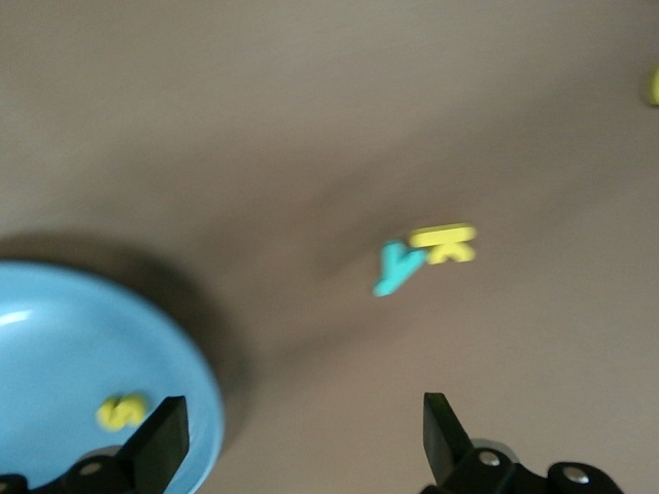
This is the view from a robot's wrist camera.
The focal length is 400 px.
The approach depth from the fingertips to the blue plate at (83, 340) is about 6cm.
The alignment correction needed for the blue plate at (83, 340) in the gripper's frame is 13cm to the left and 1cm up.
